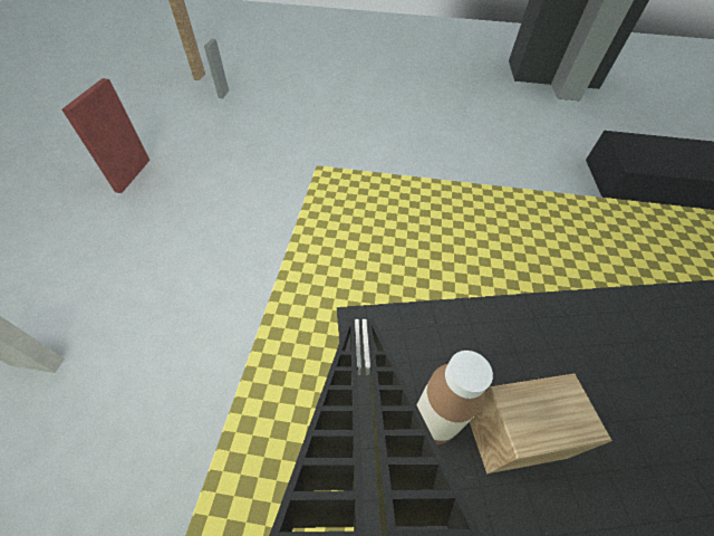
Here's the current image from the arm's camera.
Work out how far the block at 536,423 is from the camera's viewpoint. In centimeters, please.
Approximately 27.6 centimeters
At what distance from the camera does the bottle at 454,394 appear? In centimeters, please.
Approximately 25.4 centimeters
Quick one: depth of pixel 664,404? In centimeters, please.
Approximately 36.1 centimeters
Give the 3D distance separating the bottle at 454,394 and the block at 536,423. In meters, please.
Approximately 0.080 meters
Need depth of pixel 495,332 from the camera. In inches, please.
Approximately 16.0 inches
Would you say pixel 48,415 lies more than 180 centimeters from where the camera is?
No
